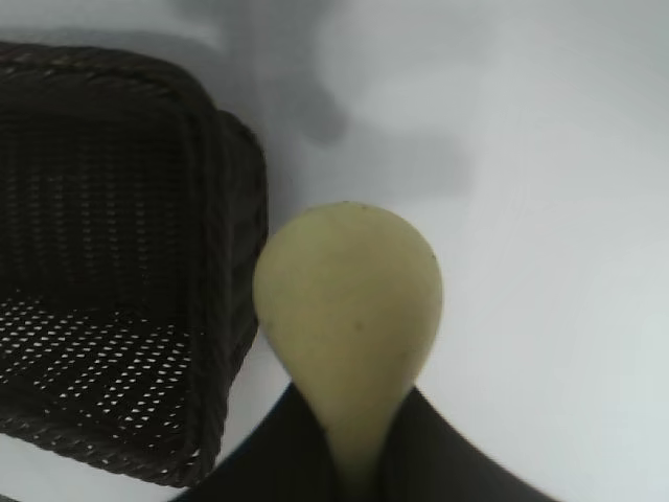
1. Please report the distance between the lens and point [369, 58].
Depth: 0.288 m.
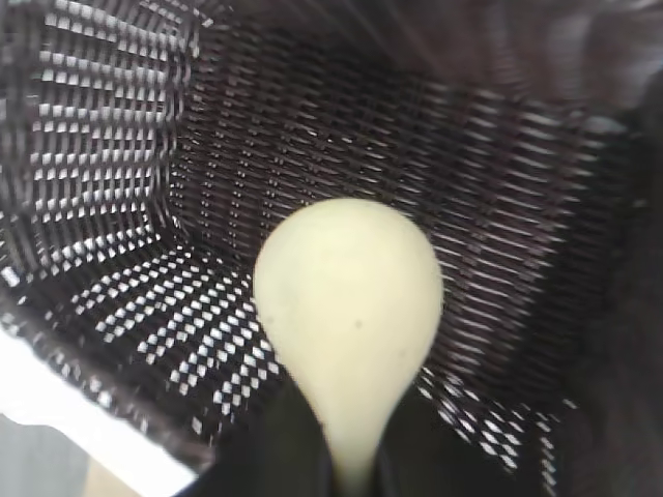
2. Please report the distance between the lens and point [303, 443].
Depth: 0.075 m.
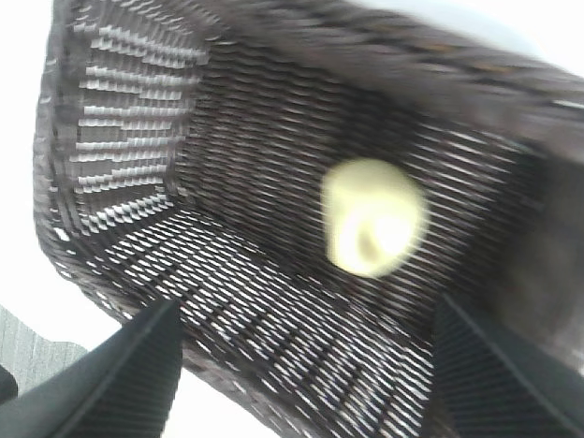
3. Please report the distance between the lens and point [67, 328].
Depth: 0.443 m.
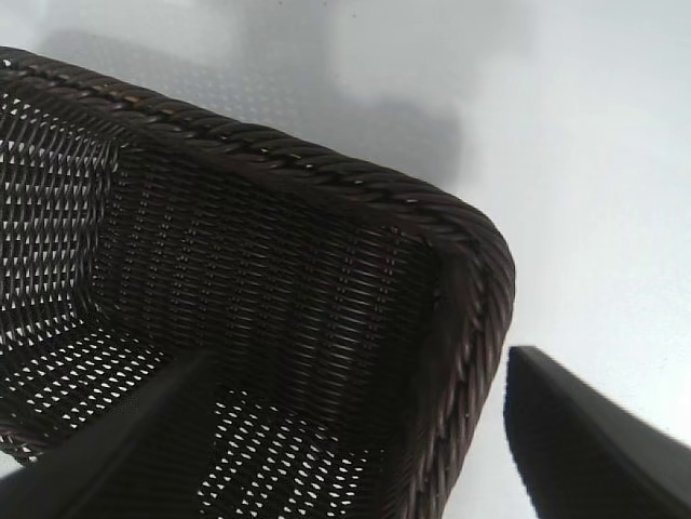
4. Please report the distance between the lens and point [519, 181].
Depth: 0.291 m.
